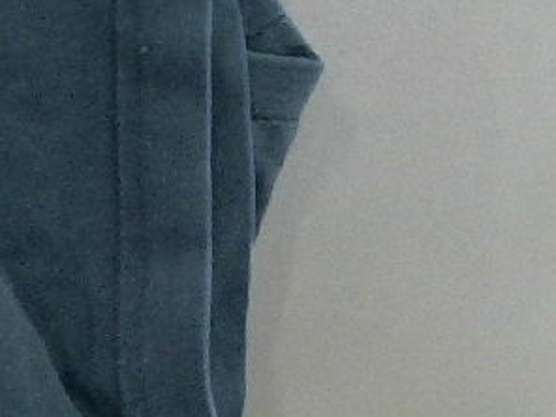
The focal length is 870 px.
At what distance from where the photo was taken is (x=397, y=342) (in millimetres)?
251

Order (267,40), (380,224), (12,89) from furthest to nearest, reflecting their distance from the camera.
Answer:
1. (380,224)
2. (267,40)
3. (12,89)

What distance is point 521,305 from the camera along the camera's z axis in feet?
0.89

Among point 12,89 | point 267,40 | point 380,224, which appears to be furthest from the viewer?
point 380,224

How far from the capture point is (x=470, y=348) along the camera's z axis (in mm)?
262

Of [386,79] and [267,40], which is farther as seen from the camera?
[386,79]

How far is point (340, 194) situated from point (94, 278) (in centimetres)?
7.7

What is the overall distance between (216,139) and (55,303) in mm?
56

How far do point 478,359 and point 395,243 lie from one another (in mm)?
45

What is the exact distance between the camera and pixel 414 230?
0.26 metres

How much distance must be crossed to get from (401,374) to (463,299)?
0.097 ft

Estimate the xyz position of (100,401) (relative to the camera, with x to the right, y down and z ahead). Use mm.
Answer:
(-41, 45, 198)

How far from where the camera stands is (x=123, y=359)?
199 millimetres

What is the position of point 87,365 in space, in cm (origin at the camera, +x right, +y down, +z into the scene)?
(-4.4, 3.7, 19.8)

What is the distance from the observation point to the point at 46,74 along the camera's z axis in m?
0.20

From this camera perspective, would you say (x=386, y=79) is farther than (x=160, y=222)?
Yes

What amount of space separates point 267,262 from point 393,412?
58mm

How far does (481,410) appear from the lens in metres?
0.26

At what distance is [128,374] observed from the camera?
0.653 ft

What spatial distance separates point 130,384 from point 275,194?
6.6cm

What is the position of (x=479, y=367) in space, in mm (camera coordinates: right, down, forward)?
(59, 47, 264)

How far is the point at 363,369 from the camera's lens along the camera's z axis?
0.805 feet

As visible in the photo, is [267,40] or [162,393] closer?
[162,393]
